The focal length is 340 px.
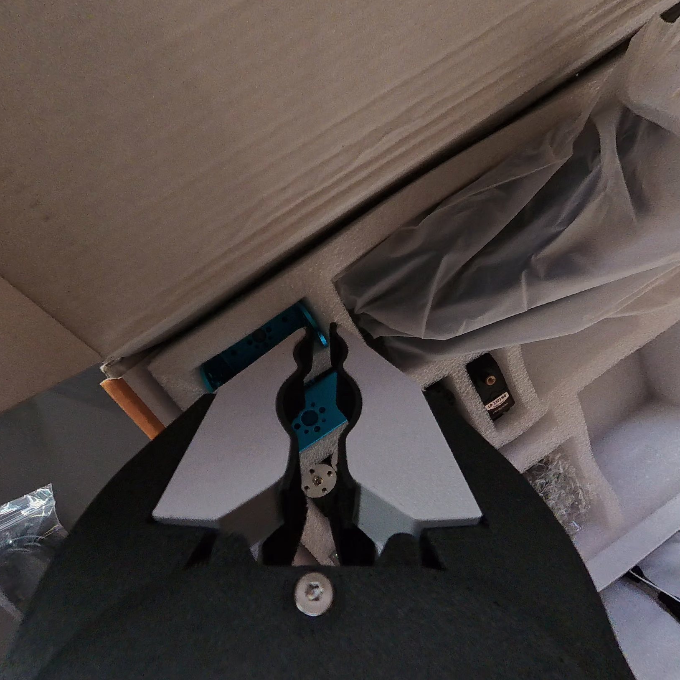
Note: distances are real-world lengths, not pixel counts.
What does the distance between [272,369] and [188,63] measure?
8.8cm

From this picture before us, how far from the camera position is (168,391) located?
5.43 inches

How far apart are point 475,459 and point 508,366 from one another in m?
0.131

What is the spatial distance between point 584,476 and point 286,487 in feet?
0.773

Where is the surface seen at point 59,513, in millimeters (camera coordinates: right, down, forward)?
(-179, 111, 197)

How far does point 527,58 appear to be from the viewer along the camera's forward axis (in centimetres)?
14.3

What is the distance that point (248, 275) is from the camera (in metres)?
0.131

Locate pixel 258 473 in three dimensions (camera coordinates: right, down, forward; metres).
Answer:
(-0.018, 0.029, 0.071)

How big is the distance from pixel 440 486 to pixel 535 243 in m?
0.118

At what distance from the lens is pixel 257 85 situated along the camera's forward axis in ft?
0.347

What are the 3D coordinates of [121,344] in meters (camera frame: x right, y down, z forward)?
(-0.081, 0.003, 0.120)

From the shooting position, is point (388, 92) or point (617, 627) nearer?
point (388, 92)

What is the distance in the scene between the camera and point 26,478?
0.621ft

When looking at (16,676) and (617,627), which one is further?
(617,627)

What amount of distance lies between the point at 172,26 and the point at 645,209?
180 millimetres

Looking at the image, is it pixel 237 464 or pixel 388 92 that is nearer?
pixel 237 464

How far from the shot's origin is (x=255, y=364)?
10.7 cm

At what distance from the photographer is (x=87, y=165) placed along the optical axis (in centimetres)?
9.5

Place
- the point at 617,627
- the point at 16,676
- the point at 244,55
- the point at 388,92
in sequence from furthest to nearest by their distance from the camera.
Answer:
the point at 617,627 → the point at 388,92 → the point at 244,55 → the point at 16,676

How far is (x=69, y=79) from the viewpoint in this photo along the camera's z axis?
0.086m

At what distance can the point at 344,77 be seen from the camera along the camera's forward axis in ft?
0.381

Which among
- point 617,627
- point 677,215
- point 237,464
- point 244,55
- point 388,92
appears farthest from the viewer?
point 617,627

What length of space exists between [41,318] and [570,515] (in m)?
0.305
